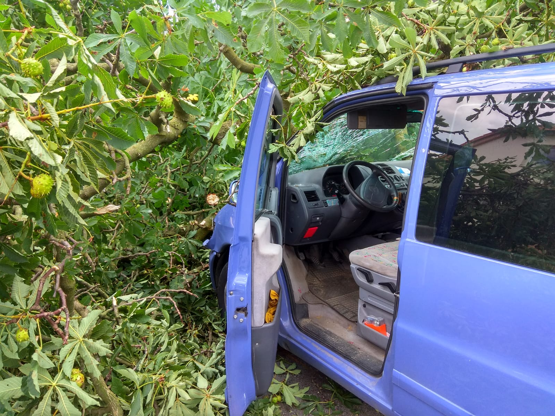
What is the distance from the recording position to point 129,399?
73.3 inches

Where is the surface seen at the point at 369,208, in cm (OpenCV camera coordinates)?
(77, 1, 300)

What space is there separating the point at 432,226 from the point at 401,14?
1136 millimetres

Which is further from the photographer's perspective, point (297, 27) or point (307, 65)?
point (307, 65)

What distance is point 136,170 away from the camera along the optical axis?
3324 millimetres

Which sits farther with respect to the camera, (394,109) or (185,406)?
(394,109)

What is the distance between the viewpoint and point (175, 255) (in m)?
3.22

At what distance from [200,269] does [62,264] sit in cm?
171

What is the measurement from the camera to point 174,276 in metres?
3.16

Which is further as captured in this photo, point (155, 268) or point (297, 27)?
point (155, 268)

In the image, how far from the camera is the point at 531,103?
1.31m

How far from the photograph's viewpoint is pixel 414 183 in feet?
5.30

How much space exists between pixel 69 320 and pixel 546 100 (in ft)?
6.59

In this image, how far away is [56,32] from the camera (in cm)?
102

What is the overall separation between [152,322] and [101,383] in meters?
0.62

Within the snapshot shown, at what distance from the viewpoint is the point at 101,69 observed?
1238 mm

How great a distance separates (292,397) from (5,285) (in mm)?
1715

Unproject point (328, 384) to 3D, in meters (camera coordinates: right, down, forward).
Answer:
(0.36, 1.22, 2.49)

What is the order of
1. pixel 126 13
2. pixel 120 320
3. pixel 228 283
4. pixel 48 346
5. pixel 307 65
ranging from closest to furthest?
pixel 48 346
pixel 228 283
pixel 120 320
pixel 307 65
pixel 126 13

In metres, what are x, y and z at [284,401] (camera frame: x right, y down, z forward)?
(0.05, 1.26, 2.33)

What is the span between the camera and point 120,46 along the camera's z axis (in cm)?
150

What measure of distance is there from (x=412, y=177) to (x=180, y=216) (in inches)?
96.0

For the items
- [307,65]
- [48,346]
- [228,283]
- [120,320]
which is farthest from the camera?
[307,65]
